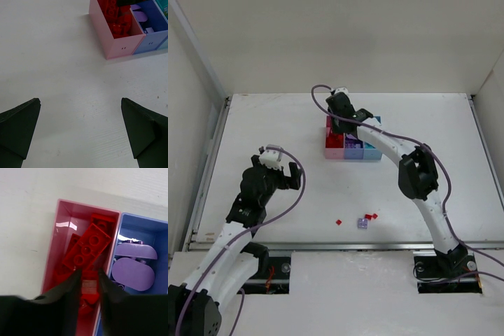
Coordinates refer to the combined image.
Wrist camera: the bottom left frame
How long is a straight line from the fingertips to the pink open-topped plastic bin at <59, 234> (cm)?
6.9

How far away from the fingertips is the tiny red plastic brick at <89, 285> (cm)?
2.5

